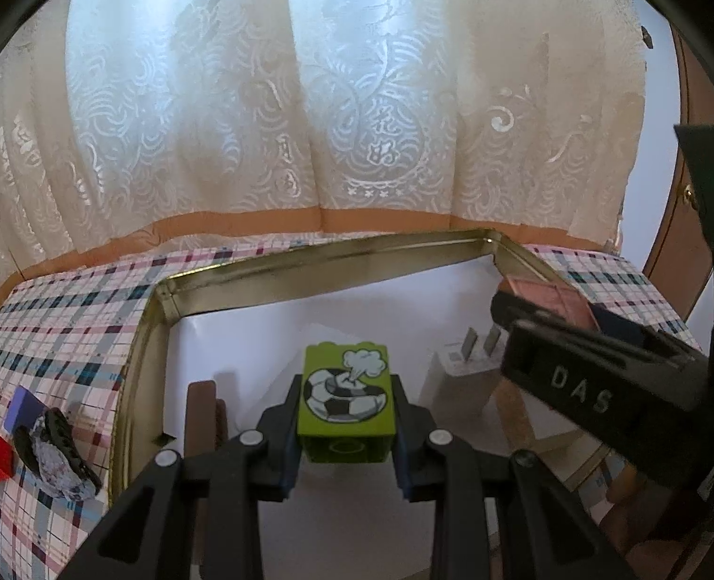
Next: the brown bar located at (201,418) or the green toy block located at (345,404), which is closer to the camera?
the green toy block

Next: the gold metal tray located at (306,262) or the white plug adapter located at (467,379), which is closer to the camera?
the white plug adapter

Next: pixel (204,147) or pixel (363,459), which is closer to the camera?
pixel (363,459)

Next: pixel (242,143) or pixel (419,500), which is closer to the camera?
pixel (419,500)

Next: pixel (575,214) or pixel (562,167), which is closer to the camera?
pixel (562,167)

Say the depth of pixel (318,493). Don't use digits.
eleven centimetres

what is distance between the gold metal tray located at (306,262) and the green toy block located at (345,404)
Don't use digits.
fourteen centimetres

